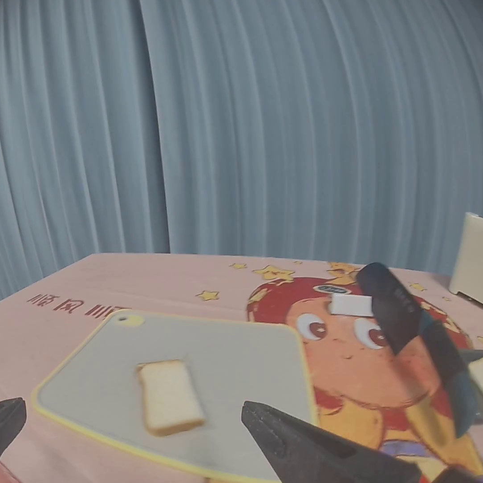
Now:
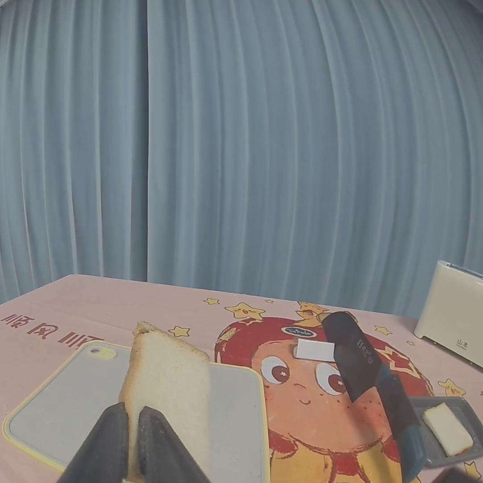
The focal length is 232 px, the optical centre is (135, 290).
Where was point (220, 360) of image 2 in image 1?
[253, 319]
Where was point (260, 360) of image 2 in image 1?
[295, 318]
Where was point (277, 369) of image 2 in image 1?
[314, 325]
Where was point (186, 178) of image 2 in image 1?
[201, 148]
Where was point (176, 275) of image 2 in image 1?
[199, 247]
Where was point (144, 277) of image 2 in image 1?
[167, 250]
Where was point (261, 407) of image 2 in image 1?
[301, 362]
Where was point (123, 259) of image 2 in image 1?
[145, 236]
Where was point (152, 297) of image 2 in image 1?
[176, 266]
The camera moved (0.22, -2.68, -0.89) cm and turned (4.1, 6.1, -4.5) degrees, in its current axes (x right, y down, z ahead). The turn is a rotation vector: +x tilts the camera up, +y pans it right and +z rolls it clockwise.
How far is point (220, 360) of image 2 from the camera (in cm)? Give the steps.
In image 1: (253, 319)
Lens distortion: too large to triangulate
Estimated depth ≈ 30.5 cm
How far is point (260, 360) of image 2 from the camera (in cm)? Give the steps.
In image 1: (295, 318)
Lens distortion: too large to triangulate
Estimated depth ≈ 29.6 cm
